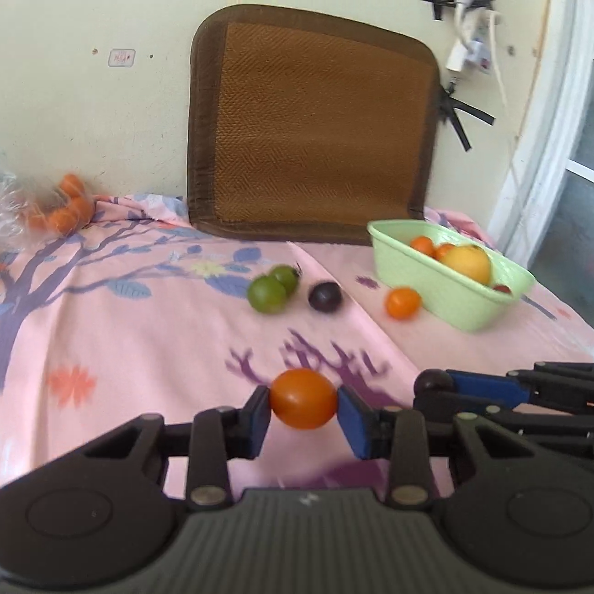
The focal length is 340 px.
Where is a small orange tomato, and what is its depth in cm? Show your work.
Position in the image: (403, 302)
Endpoints: (403, 287), (403, 319)
Span in pixels = 319 − 287 = 32 px
Physical span ≈ 2.8 cm
Depth = focal length × physical span ÷ span in pixels = 340 × 2.8 ÷ 32 = 29.7 cm
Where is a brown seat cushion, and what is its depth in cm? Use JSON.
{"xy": [314, 114], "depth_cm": 41.6}
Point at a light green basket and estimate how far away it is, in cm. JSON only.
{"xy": [466, 304], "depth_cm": 28.8}
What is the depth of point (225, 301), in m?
0.27
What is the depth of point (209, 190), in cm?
43.1
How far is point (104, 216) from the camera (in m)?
0.38
